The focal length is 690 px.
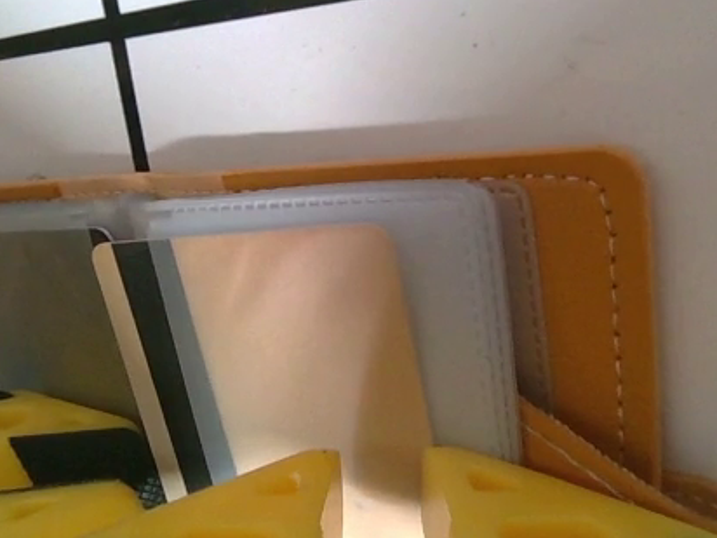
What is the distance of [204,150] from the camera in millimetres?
110

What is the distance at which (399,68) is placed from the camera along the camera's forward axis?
0.087 m

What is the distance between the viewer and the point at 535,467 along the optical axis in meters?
0.087

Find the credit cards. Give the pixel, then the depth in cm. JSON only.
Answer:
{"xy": [303, 343], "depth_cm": 9.4}

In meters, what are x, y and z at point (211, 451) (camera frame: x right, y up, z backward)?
(-0.023, -0.029, -0.111)

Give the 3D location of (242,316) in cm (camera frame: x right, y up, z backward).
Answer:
(-1.6, -0.6, -9.7)

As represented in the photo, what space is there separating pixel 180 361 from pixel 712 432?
74 millimetres

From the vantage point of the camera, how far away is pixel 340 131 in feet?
0.312

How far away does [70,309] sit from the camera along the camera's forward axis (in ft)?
0.408

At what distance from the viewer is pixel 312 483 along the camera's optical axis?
0.261 feet

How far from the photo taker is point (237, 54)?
10.0cm

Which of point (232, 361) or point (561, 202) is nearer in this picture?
point (561, 202)

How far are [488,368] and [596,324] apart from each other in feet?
0.046

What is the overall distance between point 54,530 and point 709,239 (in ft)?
0.296

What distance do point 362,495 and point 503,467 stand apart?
25mm

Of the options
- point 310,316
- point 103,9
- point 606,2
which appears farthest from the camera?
point 103,9

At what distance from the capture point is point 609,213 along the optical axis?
77 millimetres

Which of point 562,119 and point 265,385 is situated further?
point 265,385
